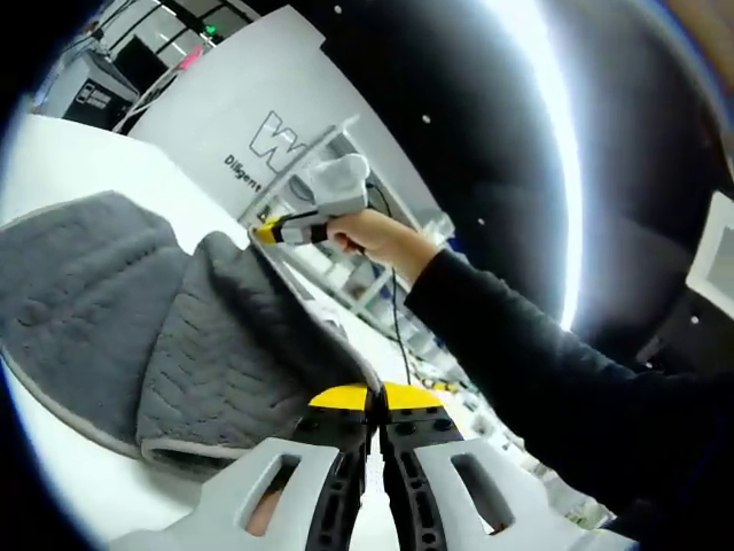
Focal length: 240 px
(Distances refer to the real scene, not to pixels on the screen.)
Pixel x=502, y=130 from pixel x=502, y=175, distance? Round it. The distance is about 58 cm.
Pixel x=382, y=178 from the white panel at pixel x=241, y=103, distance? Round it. The distance is about 171 cm.
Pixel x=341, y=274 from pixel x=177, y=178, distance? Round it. The distance is about 227 cm.
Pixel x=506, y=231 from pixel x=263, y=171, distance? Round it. The distance is about 316 cm.
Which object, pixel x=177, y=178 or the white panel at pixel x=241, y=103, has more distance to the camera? The more distant is the white panel at pixel x=241, y=103.
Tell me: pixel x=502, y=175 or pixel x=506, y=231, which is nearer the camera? Pixel x=502, y=175 sits closer.
